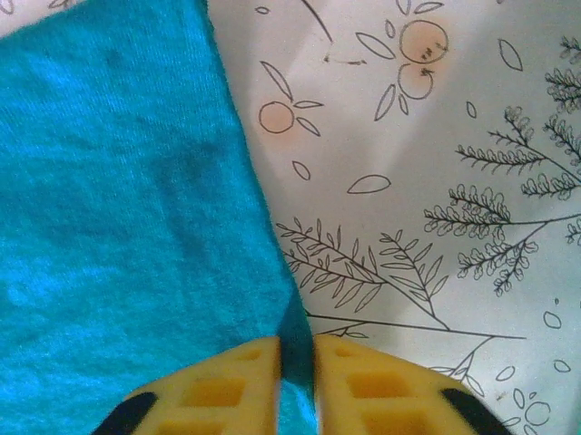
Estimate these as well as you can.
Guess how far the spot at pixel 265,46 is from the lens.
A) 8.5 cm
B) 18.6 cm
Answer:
A
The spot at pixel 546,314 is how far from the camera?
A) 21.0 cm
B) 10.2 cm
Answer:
B
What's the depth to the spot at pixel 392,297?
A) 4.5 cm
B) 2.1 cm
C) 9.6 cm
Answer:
C
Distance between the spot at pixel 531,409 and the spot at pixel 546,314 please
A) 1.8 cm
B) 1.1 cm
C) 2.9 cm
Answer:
C
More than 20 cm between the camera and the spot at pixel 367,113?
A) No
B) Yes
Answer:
A
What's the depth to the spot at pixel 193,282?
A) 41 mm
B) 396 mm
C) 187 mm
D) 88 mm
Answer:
D
